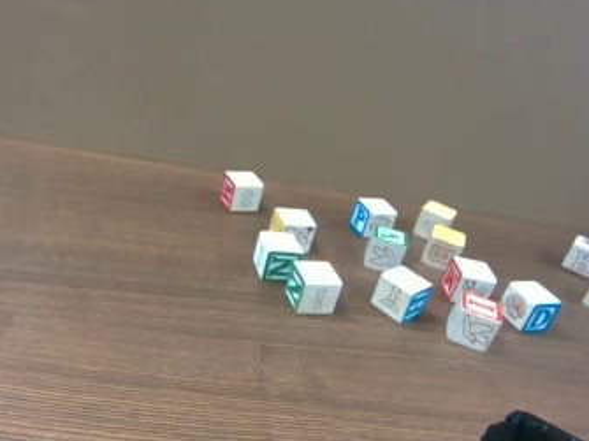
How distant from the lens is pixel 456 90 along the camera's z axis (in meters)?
0.625

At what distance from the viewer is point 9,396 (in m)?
0.290

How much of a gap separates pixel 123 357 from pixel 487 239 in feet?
1.434

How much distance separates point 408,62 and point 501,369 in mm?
321

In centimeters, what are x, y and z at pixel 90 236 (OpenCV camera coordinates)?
(-16.7, 1.3, 44.9)

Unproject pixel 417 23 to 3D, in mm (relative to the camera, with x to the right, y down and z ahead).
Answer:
(118, -193, 585)

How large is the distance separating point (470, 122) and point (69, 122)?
0.428m

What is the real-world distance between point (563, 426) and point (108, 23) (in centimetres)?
50.6

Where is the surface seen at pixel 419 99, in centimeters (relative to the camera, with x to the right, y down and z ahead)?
(12.8, -12.7, 62.4)

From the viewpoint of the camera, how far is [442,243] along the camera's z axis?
54.1 cm

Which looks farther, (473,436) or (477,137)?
(477,137)

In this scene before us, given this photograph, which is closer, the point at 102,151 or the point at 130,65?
the point at 130,65

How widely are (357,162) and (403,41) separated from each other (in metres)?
0.134

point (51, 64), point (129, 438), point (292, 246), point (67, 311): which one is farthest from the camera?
point (51, 64)

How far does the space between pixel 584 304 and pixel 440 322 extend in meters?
0.176

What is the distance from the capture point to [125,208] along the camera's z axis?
0.504 meters

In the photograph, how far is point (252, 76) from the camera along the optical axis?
1.920 ft

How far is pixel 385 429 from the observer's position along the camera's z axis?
0.349 metres

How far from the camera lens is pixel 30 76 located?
1.807 feet

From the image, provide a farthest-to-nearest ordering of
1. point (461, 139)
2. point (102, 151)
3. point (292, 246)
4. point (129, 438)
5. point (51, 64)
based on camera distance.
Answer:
point (461, 139) > point (102, 151) > point (51, 64) > point (292, 246) > point (129, 438)

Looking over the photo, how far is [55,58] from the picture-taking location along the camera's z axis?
21.52 inches

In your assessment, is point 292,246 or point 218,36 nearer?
point 292,246

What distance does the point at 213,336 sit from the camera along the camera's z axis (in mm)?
381
